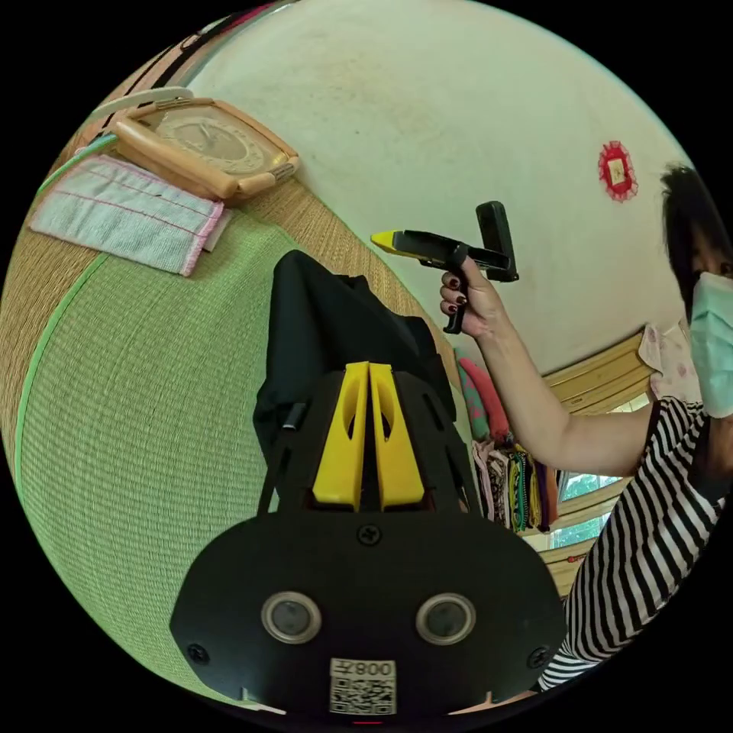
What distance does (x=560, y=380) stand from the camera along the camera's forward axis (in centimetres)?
136.4

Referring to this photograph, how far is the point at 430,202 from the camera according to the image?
1.824ft

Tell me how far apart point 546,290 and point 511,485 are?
3.111 feet

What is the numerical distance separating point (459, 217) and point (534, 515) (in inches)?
47.72

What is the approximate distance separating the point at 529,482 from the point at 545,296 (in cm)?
90.3

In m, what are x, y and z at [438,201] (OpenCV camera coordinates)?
(0.228, -0.560, 0.550)

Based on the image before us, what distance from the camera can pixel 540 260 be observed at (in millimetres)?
678

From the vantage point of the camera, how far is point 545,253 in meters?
0.64

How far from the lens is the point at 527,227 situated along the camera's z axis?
566 mm

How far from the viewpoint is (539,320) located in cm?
99.7

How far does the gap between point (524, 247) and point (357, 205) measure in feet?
2.20

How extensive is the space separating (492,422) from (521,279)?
2.327 feet

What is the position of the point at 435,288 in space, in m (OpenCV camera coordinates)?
(0.291, -0.371, 0.870)

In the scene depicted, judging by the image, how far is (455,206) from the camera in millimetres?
556

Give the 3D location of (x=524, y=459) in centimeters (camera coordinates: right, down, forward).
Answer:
(69.8, 38.3, 76.8)

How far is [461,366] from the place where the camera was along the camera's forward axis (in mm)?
1103

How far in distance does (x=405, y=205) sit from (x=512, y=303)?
72.8cm

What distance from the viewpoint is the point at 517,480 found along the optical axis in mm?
746
